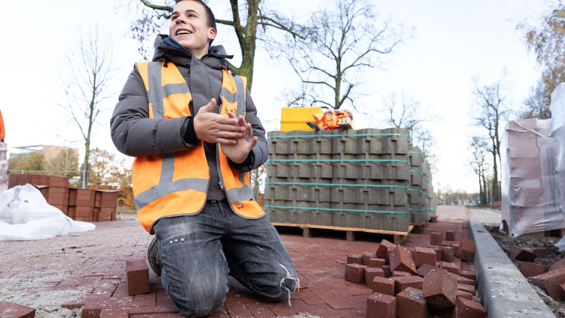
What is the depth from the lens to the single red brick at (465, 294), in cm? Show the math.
Opposite edges: (456, 292), (473, 297)
Actual size across the view ≈ 10.2 cm
Size in pixels = sqrt((473 - 456)^2 + (297 - 292)^2) = 18 px
Focal length ≈ 380 px
Depth = focal length * actual size / size in pixels = 380 * 10.2 / 18 = 215.3 cm
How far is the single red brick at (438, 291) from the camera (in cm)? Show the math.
Opposite edges: (440, 268), (440, 309)
Actual size across the view ≈ 23.1 cm
Size in pixels = 309 - 268 = 41 px
Depth = focal length * actual size / size in pixels = 380 * 23.1 / 41 = 214.1 cm
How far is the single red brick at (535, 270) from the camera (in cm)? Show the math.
Opposite edges: (520, 267), (548, 271)
Actual size across the view ≈ 24.2 cm
Size in pixels = sqrt((548 - 520)^2 + (271 - 267)^2) = 28 px
Depth = focal length * actual size / size in pixels = 380 * 24.2 / 28 = 328.4 cm
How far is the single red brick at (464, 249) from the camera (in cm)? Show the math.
Opposite edges: (468, 238), (464, 260)
Actual size across the view ≈ 25.5 cm
Size in pixels = sqrt((468 - 464)^2 + (260 - 238)^2) = 22 px
Depth = focal length * actual size / size in pixels = 380 * 25.5 / 22 = 440.5 cm
